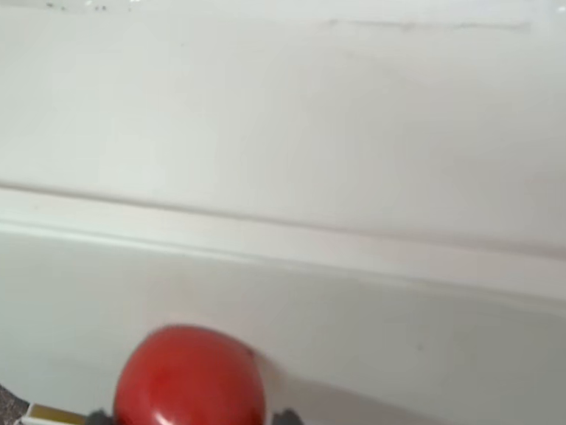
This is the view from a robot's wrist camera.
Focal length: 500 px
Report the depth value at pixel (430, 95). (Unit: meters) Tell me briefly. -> From where the picture was taken, pixel (430, 95) is about 0.107 m away.
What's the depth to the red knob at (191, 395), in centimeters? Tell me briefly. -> From the viewpoint of this photo, the red knob at (191, 395) is 9.2 cm away.
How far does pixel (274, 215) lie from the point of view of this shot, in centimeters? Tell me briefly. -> Pixel (274, 215) is at a depth of 9.0 cm.
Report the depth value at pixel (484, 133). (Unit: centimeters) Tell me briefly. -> Pixel (484, 133) has a depth from the camera of 10.2 cm.
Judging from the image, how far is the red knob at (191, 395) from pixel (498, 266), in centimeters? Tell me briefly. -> Going straight from the red knob at (191, 395) to pixel (498, 266) covers 5.5 cm.
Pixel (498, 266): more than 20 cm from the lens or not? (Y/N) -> N
